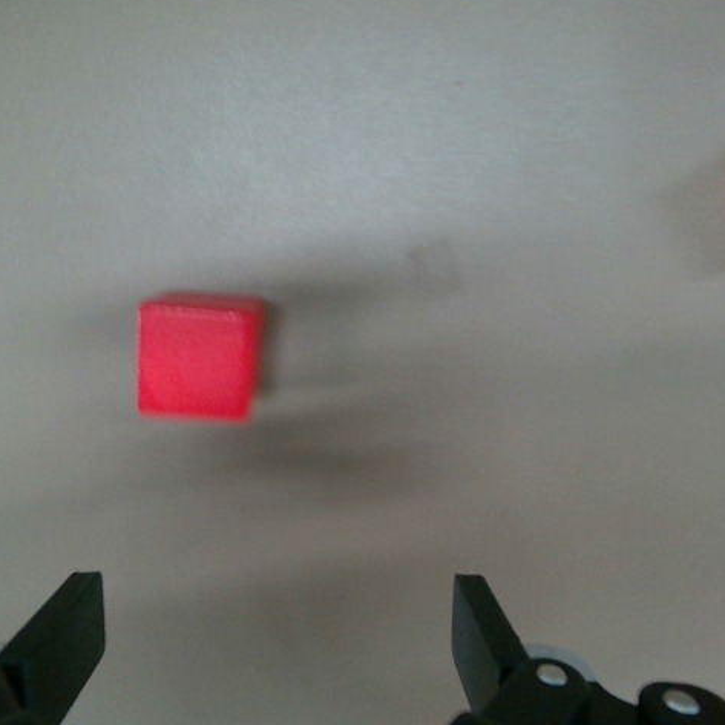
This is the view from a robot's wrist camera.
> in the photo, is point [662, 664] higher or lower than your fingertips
lower
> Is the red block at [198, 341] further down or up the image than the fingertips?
up
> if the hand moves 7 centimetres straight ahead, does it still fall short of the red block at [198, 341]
yes
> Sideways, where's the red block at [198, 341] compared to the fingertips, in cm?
left by 4.1
